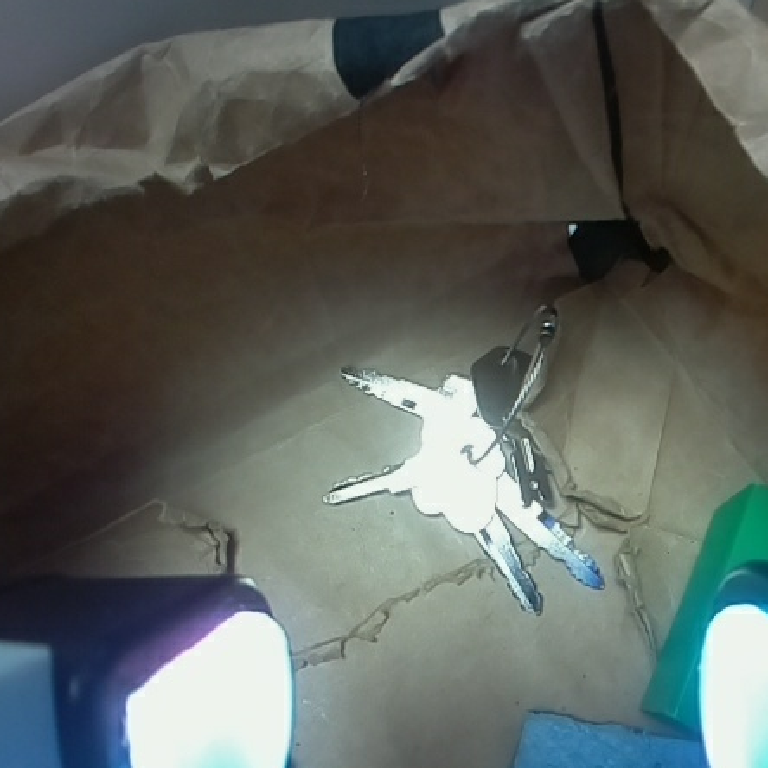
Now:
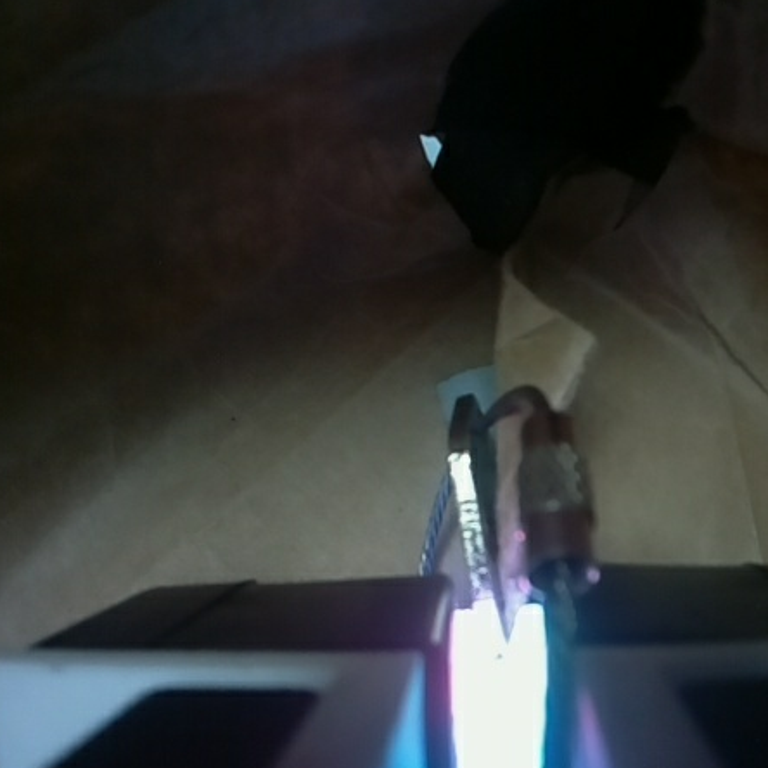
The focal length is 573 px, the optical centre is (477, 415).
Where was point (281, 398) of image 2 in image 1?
[476, 324]
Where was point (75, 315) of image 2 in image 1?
[410, 271]
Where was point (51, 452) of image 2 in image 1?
[386, 321]
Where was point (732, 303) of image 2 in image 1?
[687, 334]
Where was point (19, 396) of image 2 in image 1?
[382, 297]
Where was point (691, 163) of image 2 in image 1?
[678, 268]
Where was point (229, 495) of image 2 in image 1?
[447, 357]
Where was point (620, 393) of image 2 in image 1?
[623, 361]
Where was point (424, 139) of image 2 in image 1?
[569, 224]
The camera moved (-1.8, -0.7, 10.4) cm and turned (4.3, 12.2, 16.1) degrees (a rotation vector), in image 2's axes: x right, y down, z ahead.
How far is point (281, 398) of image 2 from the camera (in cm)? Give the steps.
In image 1: (476, 324)
Lens distortion: small
With the camera's turn undone = (476, 324) rotated by (-4.3, -12.2, -16.1) degrees = (334, 387)
Parallax in x = 334 - 281 = 53 px
Pixels from centre = 334 - 477 = -143 px
Depth = (focal length × move right - pixels from centre × move ahead) / parallax = (573 × (-1.8) - (-143) × 10.4) / 53 = (-1031.4 - (-1487.2)) / 53 = 455.8 / 53 = 8.6 cm
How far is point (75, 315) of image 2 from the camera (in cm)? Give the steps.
In image 1: (410, 271)
Lens distortion: too large to triangulate
Depth by eye ≈ 6.8 cm
